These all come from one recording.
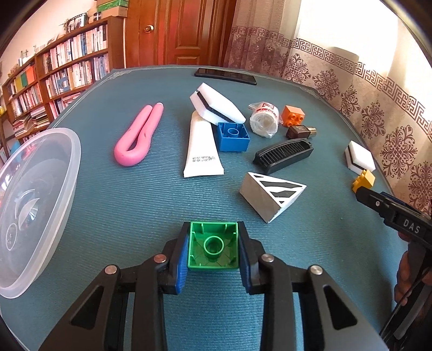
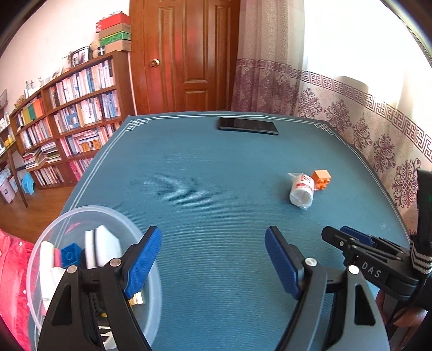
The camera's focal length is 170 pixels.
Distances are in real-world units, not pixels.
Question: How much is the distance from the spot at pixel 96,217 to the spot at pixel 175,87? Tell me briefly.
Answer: Around 121.2 cm, point to point.

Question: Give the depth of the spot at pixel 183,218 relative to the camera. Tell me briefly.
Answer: 22.5 cm.

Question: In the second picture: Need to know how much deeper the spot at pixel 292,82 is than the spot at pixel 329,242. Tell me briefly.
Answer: Something like 47.5 cm.

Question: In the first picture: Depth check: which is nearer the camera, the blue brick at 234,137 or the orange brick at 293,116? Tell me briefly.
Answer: The blue brick, by the look of it.

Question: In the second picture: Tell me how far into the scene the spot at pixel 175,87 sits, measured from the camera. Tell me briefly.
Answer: 109.1 cm.

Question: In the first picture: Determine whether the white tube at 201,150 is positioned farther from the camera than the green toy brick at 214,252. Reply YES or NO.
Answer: YES.

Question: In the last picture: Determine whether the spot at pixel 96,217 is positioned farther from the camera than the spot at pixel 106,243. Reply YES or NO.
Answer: YES.

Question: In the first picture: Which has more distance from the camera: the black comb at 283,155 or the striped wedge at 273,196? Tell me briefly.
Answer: The black comb, by depth.

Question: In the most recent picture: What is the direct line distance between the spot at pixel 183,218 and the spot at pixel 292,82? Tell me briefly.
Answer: 79.6 cm

